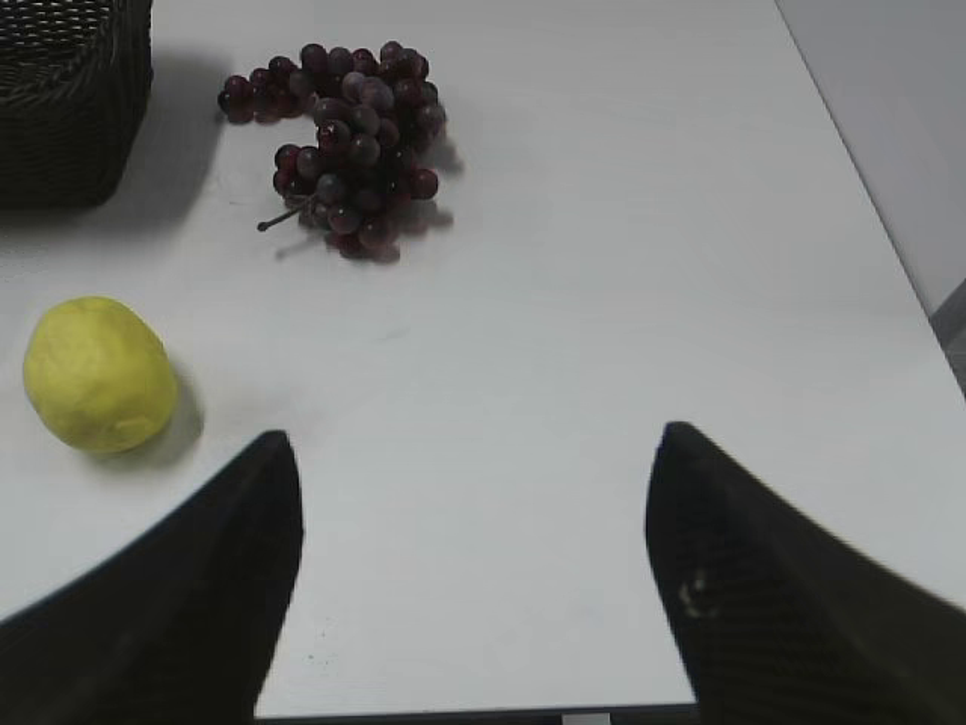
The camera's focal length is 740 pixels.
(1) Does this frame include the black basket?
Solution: Yes
